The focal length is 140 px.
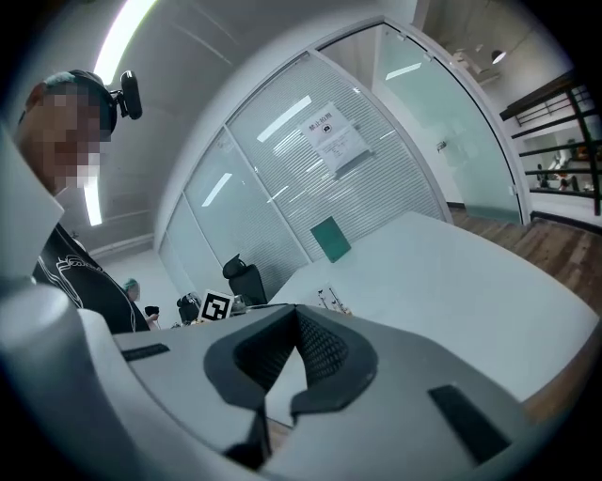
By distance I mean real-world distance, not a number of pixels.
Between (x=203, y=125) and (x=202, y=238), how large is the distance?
1.465m

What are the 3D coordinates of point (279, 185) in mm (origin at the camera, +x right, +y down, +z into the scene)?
(-173, -435, 1140)

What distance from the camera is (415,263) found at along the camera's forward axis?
0.378m

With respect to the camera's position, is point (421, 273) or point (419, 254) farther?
point (419, 254)

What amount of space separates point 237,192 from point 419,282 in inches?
58.78

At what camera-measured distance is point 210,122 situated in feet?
4.045

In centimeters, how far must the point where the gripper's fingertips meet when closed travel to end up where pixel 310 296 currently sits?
23.8

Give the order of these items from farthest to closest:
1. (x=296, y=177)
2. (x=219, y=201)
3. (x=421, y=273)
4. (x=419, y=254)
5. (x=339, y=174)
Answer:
(x=219, y=201) → (x=296, y=177) → (x=339, y=174) → (x=419, y=254) → (x=421, y=273)

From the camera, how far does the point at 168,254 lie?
232.0 centimetres

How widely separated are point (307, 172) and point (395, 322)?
1058 mm

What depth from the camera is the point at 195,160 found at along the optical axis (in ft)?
4.709

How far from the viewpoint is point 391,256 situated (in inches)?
20.07

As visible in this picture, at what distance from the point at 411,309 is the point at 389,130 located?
3.601ft

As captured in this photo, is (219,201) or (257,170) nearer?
(257,170)

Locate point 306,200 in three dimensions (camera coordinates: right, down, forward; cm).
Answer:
(4.5, -29.1, 109.7)

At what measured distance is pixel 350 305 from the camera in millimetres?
415

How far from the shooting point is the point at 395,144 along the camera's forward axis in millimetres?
763

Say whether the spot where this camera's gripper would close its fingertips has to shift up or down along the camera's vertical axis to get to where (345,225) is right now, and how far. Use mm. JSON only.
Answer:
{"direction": "up", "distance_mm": 140}

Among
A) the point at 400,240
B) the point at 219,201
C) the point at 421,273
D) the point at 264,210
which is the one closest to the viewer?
the point at 421,273

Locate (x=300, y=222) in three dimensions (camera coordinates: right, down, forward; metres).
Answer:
(0.000, -0.126, 1.158)

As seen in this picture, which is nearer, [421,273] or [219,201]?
[421,273]

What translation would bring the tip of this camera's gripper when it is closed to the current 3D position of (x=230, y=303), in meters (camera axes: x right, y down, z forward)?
(-0.134, 0.082, 0.148)

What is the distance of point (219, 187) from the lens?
4.535ft

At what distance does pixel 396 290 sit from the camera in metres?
0.341

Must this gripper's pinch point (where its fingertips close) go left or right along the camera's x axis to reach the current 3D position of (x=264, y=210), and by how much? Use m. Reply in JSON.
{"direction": "left", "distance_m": 0.316}

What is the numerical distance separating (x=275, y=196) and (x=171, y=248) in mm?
2573

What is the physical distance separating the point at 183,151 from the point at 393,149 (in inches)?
97.32
